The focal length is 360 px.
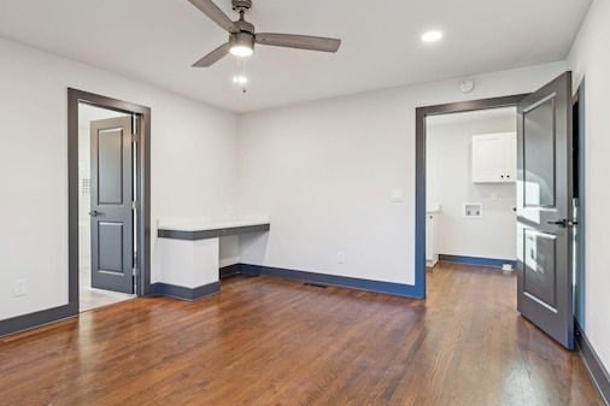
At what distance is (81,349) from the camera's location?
270 centimetres

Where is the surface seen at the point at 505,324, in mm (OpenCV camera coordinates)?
(1841, 1121, 3428)

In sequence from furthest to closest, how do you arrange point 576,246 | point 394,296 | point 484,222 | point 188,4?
1. point 484,222
2. point 394,296
3. point 576,246
4. point 188,4

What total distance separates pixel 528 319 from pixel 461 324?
659 millimetres

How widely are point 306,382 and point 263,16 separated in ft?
8.34

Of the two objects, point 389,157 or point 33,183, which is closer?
point 33,183

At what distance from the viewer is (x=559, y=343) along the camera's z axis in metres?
2.95

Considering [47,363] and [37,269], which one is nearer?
[47,363]

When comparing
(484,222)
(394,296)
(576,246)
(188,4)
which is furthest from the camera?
(484,222)

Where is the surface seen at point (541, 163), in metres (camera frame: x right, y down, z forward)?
(2.02, -0.34, 3.20)

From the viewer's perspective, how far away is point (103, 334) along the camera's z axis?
3.02 m

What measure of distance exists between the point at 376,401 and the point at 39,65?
3.79 meters

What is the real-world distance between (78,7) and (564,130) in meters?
3.67

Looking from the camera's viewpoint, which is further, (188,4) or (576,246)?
(576,246)

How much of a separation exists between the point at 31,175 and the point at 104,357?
1735mm

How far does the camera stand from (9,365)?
95.7 inches

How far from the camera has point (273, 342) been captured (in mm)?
2933

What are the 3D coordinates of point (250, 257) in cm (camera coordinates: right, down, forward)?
(-85, 83, 554)

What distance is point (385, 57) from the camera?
3443 mm

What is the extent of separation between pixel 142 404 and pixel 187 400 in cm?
24

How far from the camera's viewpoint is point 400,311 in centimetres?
380

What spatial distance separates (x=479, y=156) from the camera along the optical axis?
20.1 feet

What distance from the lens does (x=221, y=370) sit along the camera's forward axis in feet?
7.99
